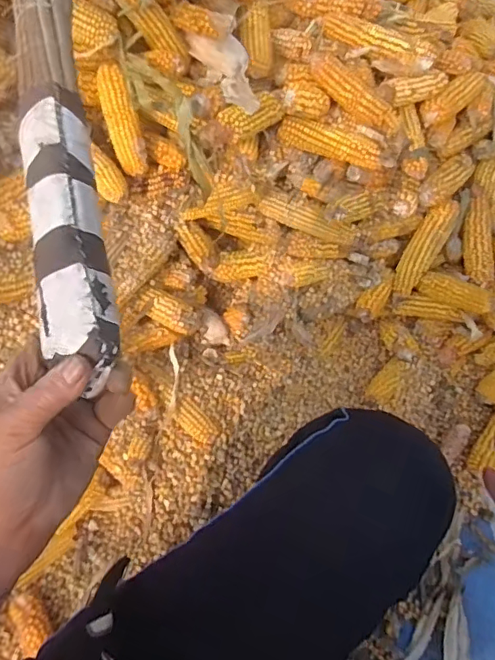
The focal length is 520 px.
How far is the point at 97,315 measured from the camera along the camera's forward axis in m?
0.29

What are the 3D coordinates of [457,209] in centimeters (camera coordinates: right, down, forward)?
(36.7, -21.4, 90.6)

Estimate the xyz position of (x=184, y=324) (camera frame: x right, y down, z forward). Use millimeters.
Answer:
(-104, -11, 855)

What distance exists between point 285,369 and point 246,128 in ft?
1.40

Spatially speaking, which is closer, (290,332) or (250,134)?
(250,134)

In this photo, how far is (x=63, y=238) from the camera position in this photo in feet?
1.00

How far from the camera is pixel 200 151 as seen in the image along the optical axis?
0.70 metres

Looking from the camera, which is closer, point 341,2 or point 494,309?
point 341,2

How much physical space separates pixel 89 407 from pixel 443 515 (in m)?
0.34

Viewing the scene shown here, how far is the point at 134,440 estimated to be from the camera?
852mm

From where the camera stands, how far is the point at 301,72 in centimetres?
80.6

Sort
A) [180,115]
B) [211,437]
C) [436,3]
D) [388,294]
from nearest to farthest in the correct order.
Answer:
[180,115]
[211,437]
[388,294]
[436,3]

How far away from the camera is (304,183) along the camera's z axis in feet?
2.84

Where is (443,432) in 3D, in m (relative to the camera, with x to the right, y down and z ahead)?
(0.351, 0.182, 0.964)

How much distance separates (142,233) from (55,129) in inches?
19.70

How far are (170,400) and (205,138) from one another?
41.9 cm

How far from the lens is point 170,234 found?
2.790 ft

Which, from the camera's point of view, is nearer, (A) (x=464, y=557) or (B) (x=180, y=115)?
(B) (x=180, y=115)

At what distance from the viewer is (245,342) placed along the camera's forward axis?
0.96 meters

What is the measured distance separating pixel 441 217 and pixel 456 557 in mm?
561

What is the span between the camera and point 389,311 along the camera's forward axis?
1.00 m

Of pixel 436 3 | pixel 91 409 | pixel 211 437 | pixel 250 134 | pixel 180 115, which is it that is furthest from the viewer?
pixel 436 3

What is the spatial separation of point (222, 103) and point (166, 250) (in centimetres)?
25.0
